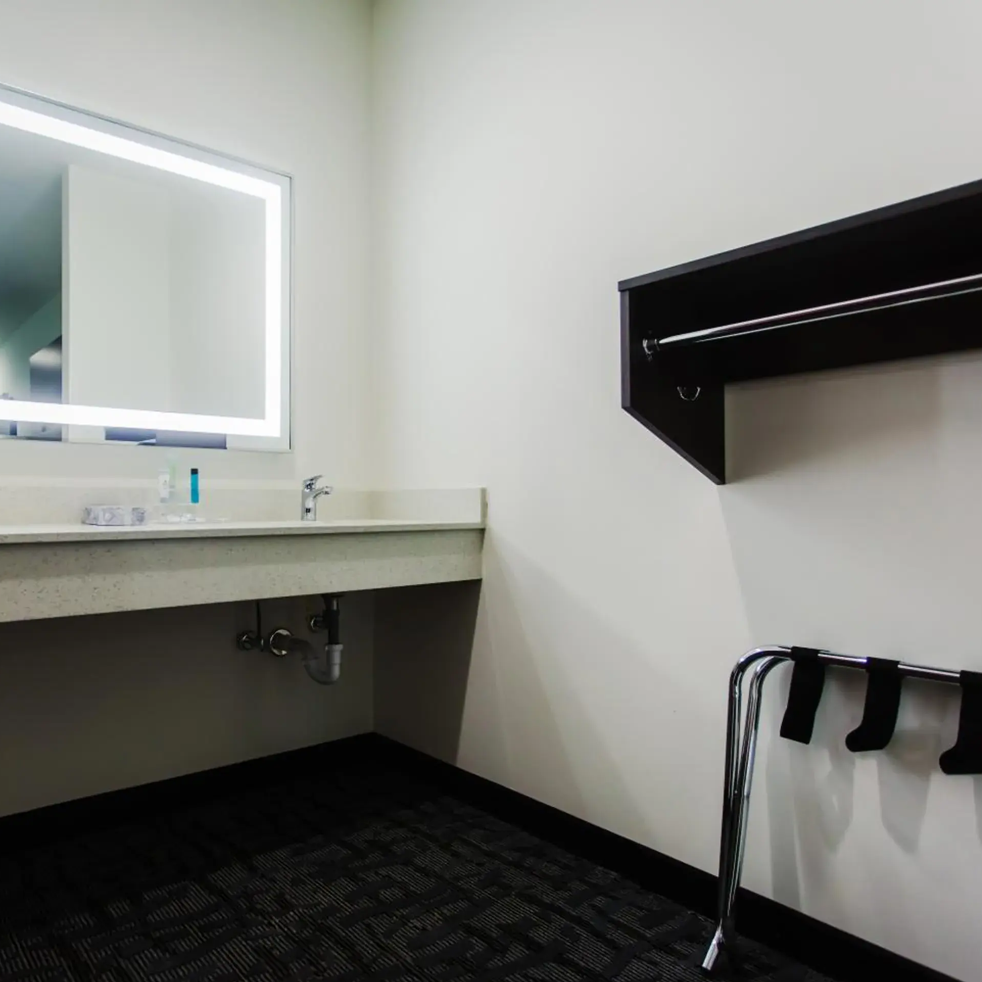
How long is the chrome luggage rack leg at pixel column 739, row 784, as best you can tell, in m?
0.53

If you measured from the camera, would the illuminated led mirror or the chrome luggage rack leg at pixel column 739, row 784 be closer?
chrome luggage rack leg

